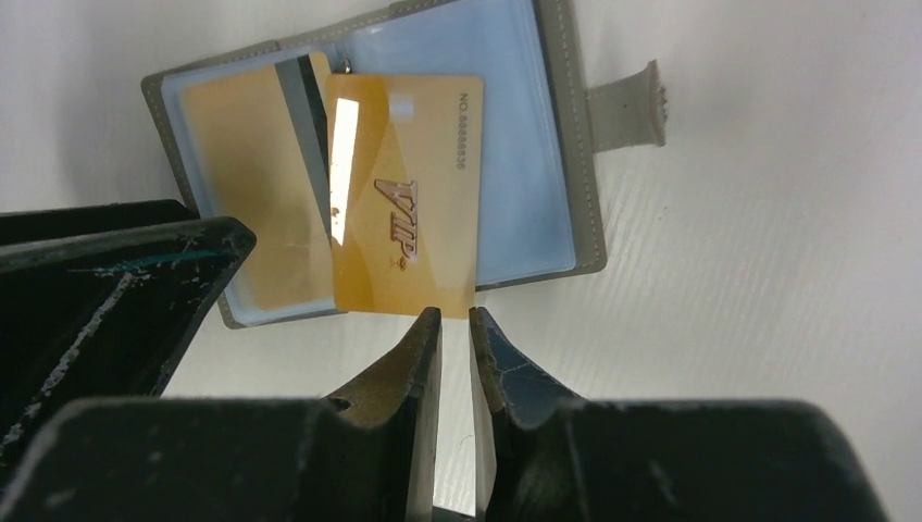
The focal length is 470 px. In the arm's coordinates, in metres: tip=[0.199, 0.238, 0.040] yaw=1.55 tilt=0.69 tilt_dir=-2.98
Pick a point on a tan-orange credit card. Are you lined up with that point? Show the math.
Tan-orange credit card: at (405, 120)
Spot straight below the gripper: (464, 294)
Gap right in the image ~ -0.020 m
Gap up in the image ~ 0.062 m
Image right, in the arm's axes = (cos(yaw), sin(yaw)) = (cos(1.55), sin(1.55)) = (0.021, 1.000)
Image up, in the arm's axes = (-sin(yaw), cos(yaw)) = (-1.000, 0.021)
Move = gap right * image right + gap up * image up = -0.020 * (0.021, 1.000) + 0.062 * (-1.000, 0.021) = (-0.062, -0.019) m
Target = tip + move = (0.199, 0.238) + (-0.062, -0.019) = (0.137, 0.219) m
Length of the move = sqrt((-0.062)**2 + (-0.019)**2) = 0.065 m
Lined up (within 0.02 m)? 0.065 >= 0.02, so no
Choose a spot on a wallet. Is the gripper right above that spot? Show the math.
Wallet: at (497, 40)
Spot straight below the gripper: (464, 294)
Gap right in the image ~ 0.011 m
Gap up in the image ~ 0.086 m
Image right, in the arm's axes = (cos(yaw), sin(yaw)) = (cos(1.55), sin(1.55)) = (0.021, 1.000)
Image up, in the arm's axes = (-sin(yaw), cos(yaw)) = (-1.000, 0.021)
Move = gap right * image right + gap up * image up = 0.011 * (0.021, 1.000) + 0.086 * (-1.000, 0.021) = (-0.086, 0.013) m
Target = tip + move = (0.199, 0.238) + (-0.086, 0.013) = (0.113, 0.251) m
Length of the move = sqrt((-0.086)**2 + 0.013**2) = 0.087 m
Lined up (within 0.02 m)? 0.087 >= 0.02, so no
